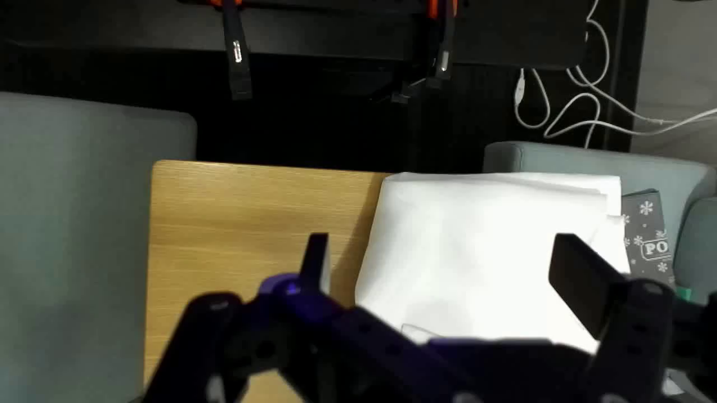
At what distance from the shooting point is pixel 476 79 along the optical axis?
4.362ft

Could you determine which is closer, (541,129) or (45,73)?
(45,73)

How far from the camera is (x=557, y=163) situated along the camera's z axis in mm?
946

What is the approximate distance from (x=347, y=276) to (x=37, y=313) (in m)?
0.530

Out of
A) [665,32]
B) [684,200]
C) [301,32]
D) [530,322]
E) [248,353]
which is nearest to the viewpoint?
[248,353]

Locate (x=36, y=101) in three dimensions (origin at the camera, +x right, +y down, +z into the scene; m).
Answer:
(-0.511, -0.161, 0.647)

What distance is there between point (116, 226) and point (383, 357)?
728 millimetres

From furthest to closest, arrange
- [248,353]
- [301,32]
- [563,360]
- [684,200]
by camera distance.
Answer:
[684,200]
[301,32]
[248,353]
[563,360]

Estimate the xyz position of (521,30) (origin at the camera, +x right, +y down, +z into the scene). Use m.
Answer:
(0.188, -0.204, 0.484)

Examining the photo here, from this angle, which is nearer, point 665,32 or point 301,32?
point 301,32

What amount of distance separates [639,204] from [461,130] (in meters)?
0.544

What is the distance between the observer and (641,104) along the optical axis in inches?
54.06

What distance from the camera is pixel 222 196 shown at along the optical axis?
0.478m

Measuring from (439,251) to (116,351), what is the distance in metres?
0.582

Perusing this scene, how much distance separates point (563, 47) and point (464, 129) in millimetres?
844

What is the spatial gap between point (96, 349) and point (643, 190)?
1.200 m

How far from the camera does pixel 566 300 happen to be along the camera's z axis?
149mm

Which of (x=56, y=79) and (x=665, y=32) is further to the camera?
(x=665, y=32)

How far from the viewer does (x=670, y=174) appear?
1.016m

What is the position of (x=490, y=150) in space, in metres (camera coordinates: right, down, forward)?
(0.322, -0.132, 1.028)

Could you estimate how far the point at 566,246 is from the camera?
147 mm

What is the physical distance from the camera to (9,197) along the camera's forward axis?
2.100 feet

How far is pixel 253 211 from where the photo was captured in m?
0.490
